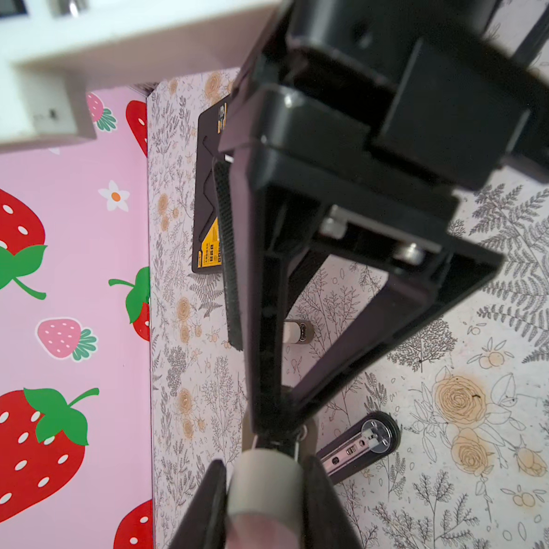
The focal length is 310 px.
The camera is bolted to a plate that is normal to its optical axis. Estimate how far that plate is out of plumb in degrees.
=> 49
